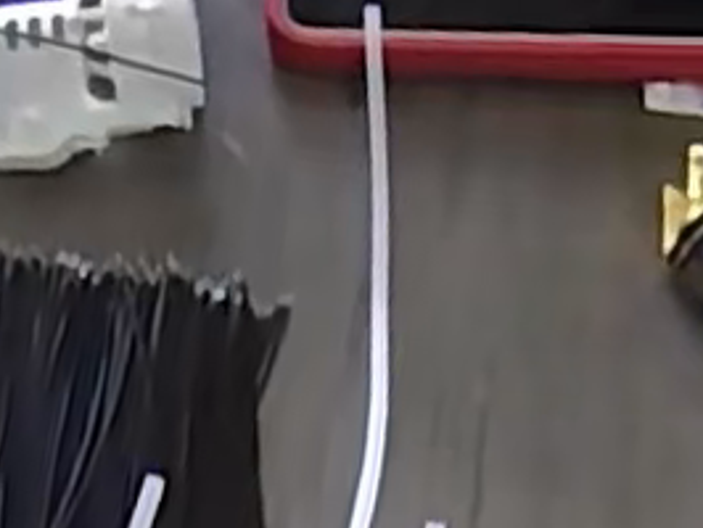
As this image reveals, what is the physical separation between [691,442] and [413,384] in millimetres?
66

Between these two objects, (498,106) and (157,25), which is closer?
(157,25)

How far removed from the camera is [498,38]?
1.335ft

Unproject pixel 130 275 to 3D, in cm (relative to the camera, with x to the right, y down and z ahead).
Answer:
(-5.1, 0.3, 37.3)

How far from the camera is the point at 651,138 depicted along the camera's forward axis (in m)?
0.42

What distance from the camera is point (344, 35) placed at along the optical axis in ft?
1.33

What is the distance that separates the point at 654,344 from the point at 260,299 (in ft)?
0.31

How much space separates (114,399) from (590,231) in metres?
0.12

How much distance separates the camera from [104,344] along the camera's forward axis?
0.36 meters

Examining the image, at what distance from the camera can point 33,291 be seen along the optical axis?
37.2cm

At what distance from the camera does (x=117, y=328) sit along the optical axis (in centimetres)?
36.6

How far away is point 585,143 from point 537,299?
49mm

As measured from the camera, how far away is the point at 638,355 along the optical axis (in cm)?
38.5

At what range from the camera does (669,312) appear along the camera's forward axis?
0.39 m

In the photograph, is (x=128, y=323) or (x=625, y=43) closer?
(x=128, y=323)

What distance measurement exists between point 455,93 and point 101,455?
13.3 centimetres

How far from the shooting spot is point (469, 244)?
395mm

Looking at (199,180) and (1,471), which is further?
(199,180)

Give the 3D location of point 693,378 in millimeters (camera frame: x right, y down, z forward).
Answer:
(81, 27, 382)

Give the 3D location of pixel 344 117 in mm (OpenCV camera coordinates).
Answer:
(-2, -37, 414)

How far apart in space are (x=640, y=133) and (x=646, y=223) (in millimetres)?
32
